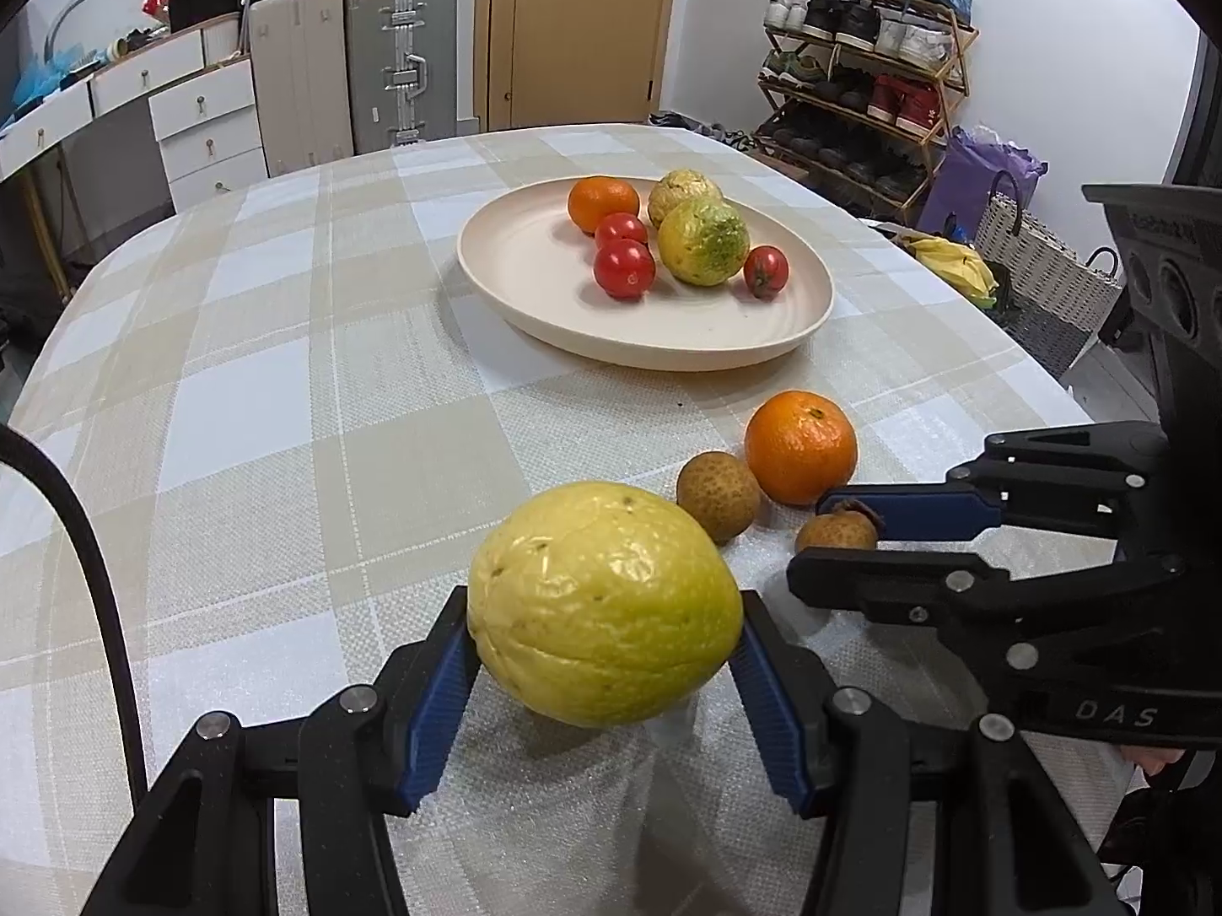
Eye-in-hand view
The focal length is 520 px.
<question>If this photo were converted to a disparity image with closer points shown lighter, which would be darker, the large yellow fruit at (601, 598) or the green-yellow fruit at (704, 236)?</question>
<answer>the green-yellow fruit</answer>
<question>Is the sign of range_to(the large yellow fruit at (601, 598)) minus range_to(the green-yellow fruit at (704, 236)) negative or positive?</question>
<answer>negative</answer>
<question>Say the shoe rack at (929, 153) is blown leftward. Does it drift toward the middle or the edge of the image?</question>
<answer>the middle</answer>
